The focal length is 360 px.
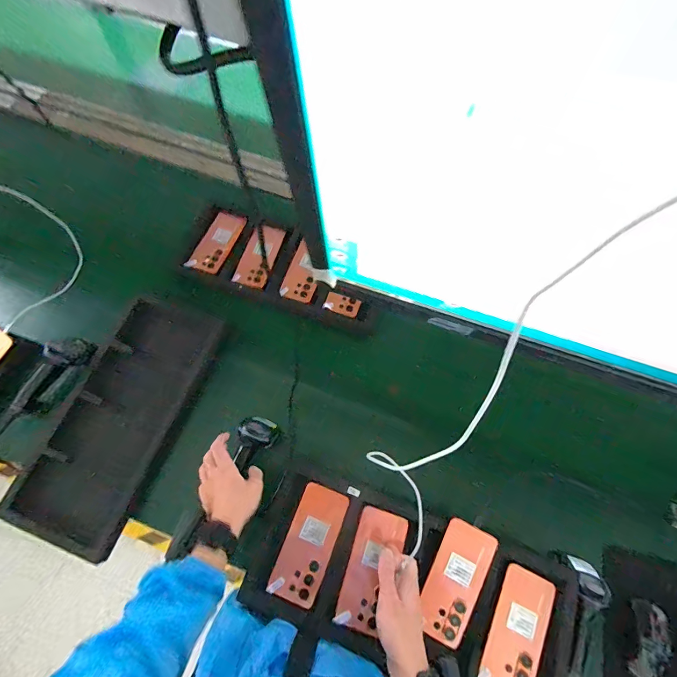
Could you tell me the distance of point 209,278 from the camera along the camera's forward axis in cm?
84.4

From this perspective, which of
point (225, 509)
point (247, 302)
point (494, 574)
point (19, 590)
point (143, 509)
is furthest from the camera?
point (19, 590)

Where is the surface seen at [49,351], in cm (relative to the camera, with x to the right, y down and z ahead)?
(-60.3, 2.6, 74.7)

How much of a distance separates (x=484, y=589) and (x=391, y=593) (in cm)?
22.2

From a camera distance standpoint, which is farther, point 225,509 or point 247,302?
point 247,302

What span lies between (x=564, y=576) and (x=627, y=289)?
1.693 ft

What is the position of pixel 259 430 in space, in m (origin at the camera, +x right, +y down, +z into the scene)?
(-0.151, 0.176, 0.685)

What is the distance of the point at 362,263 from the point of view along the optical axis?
0.30 m

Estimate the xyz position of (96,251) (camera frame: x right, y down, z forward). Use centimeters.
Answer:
(-55.6, -19.9, 82.3)

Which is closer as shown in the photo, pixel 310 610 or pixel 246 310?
pixel 310 610

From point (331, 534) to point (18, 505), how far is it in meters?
0.59

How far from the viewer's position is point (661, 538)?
26.12 inches

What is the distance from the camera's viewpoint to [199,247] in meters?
0.89

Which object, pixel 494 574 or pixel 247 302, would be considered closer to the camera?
pixel 494 574

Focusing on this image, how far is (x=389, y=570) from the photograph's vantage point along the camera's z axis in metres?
0.48

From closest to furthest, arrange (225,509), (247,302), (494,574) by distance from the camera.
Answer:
(225,509) < (494,574) < (247,302)

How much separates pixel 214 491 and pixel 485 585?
45.8 cm

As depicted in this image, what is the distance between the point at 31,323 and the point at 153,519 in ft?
1.70

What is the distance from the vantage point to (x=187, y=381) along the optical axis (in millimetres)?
787

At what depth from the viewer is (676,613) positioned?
61.1 centimetres

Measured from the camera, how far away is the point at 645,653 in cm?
59.4

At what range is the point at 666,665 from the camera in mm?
582

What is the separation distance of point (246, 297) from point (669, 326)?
2.410ft
